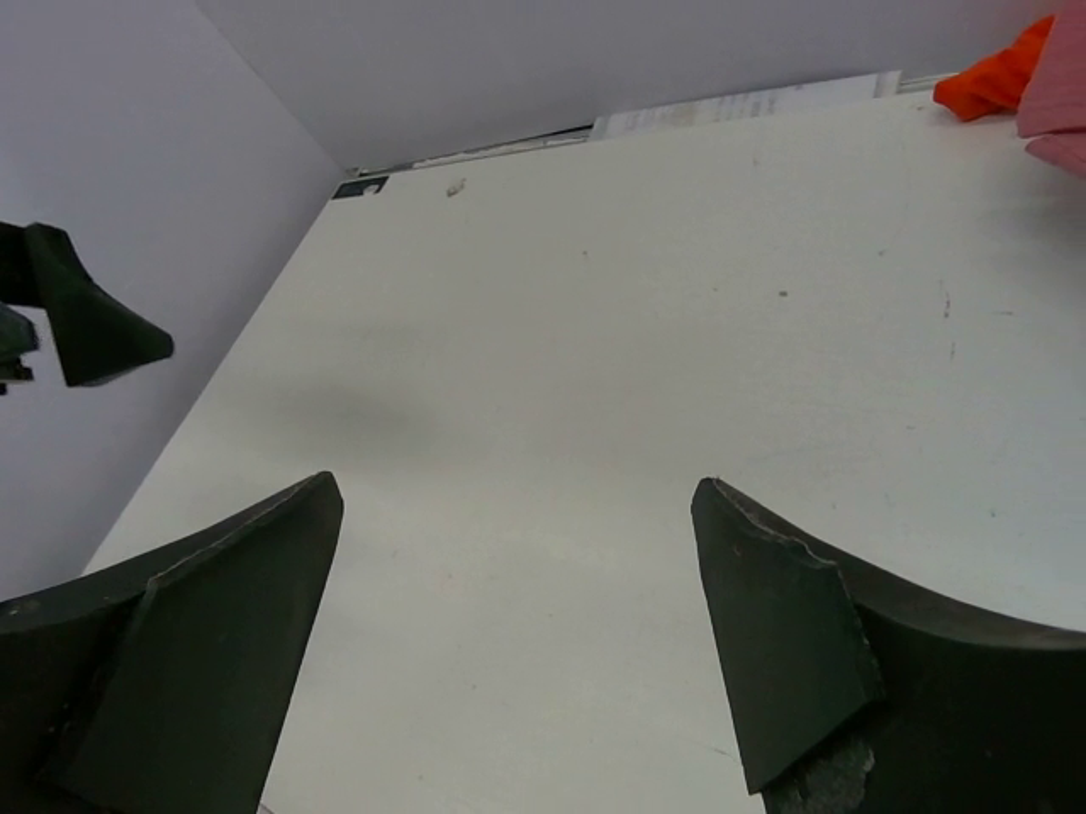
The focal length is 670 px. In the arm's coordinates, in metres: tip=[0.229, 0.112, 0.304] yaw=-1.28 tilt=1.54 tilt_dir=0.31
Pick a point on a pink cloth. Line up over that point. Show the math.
Pink cloth: pixel (1054, 100)
Where the gripper would land: (781, 738)
Offset right in the image: about 0.232 m
Offset up in the image: about 0.289 m
Image right, in the arm's axes = (cos(yaw), sin(yaw)) = (cos(-1.28), sin(-1.28)) = (0.287, -0.958)
Image up, in the arm's axes = (-sin(yaw), cos(yaw)) = (0.958, 0.287)
Move = offset right * image right + offset up * image up = 0.232 * (0.287, -0.958) + 0.289 * (0.958, 0.287) = (0.343, -0.139) m
Goal = tip + move = (0.229, 0.112) + (0.343, -0.139) = (0.572, -0.027) m
Distance to move = sqrt(0.343^2 + (-0.139)^2) = 0.370 m
Lined up before the move (within 0.02 m)? 0.370 >= 0.02, so no
